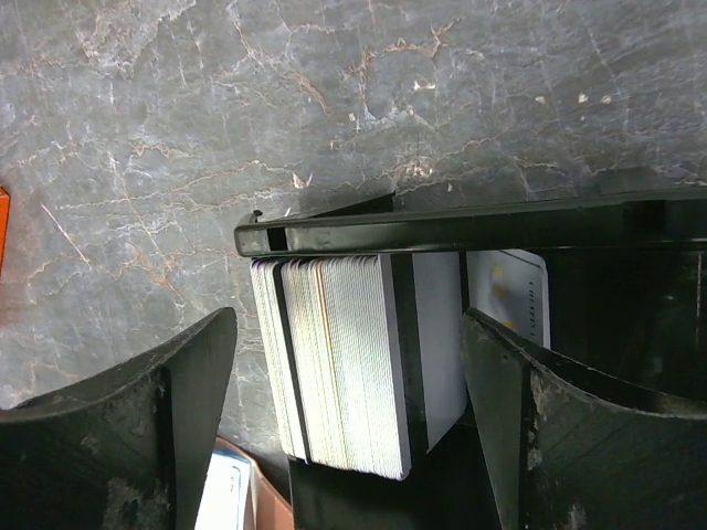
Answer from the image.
The depth of point [428, 420] is 16.5 cm.
The depth of point [187, 150] is 24.2 cm.
The depth of point [369, 495] is 16.3 cm.
The depth of point [283, 150] is 21.2 cm.
The depth of point [217, 443] is 29.8 cm.
The depth of point [119, 294] is 30.9 cm.
The scene depth at point [345, 224] is 11.5 cm.
Point [428, 420] and point [119, 294] sit about 24.6 cm from each other.
